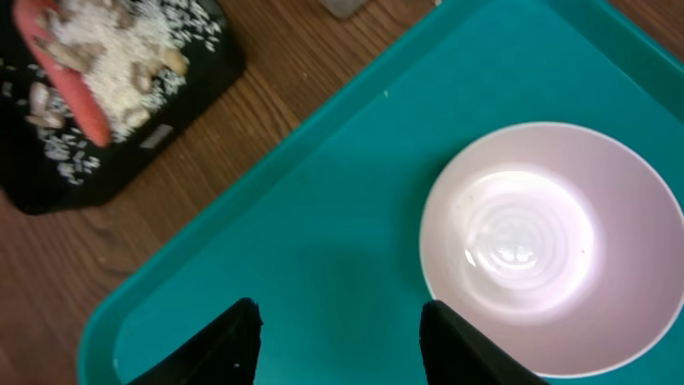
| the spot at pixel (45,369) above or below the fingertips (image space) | below |
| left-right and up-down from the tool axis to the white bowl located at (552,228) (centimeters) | right 12.9, then down 3.7 |
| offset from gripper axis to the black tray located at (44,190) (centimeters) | left 22.0, then down 3.5 |
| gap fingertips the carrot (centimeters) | 28.1 |
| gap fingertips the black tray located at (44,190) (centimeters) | 27.3 |
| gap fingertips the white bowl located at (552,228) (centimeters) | 17.4 |
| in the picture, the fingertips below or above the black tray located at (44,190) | below |
